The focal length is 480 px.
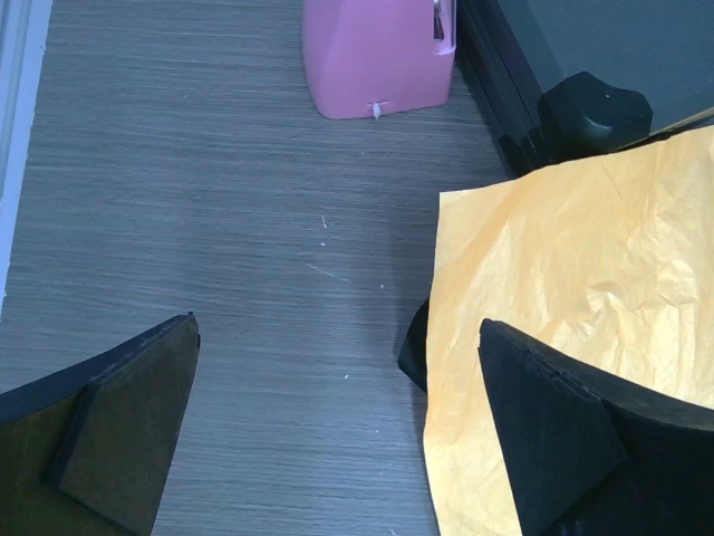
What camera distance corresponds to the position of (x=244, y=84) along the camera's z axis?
39.1cm

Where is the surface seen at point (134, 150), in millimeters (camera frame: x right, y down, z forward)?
(-179, -95, 382)

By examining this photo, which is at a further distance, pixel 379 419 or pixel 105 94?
pixel 105 94

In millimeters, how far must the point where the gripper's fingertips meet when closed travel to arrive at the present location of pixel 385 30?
221

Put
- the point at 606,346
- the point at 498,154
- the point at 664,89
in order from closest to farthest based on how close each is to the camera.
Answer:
1. the point at 664,89
2. the point at 606,346
3. the point at 498,154

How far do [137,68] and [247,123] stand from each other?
104mm

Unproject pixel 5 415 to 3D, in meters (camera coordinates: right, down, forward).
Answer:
(-0.054, 0.023, 0.072)

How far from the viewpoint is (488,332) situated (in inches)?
5.68

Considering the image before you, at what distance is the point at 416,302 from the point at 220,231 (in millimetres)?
162

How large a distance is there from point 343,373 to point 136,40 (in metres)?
0.321

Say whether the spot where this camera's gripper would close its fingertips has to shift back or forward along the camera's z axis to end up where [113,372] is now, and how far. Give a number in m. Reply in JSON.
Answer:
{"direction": "back", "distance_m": 0.053}

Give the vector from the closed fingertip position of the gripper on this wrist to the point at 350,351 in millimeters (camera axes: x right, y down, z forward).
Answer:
(2, 44, 214)

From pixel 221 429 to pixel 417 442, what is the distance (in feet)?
0.478

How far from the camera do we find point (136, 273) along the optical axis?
0.368m

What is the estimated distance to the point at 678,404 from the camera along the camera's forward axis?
8.3cm

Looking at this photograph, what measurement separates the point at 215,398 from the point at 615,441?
1.063ft

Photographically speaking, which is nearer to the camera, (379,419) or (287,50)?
(379,419)

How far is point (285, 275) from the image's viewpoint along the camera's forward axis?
14.58 inches

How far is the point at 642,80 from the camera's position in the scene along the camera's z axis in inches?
11.46

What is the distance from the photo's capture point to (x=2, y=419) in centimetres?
6.9

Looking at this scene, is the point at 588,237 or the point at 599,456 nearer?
the point at 599,456

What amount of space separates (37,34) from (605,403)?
19.46 inches

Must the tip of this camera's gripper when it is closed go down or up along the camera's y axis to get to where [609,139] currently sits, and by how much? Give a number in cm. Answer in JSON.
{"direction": "up", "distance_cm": 9.6}

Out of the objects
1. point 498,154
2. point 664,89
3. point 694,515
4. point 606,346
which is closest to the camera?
point 694,515

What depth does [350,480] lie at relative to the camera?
0.351 metres

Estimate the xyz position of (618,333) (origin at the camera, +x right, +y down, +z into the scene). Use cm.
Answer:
(18.7, 4.7, 34.7)

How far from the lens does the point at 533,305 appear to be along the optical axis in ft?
1.020
